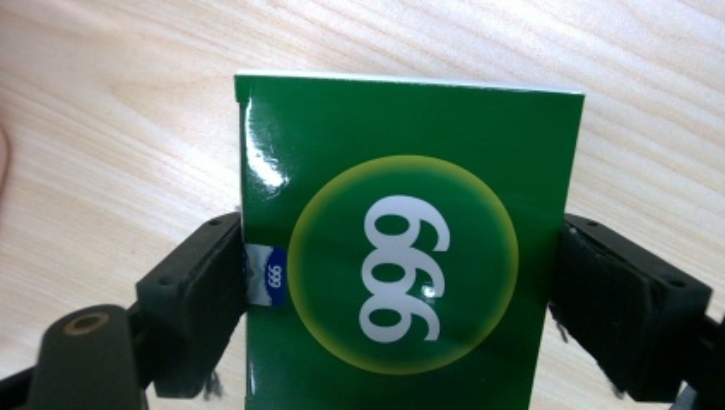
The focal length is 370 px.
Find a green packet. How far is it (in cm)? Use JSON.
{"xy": [406, 173], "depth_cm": 8.0}
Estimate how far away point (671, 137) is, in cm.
15.6
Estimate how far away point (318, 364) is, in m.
0.089
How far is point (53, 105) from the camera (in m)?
0.154
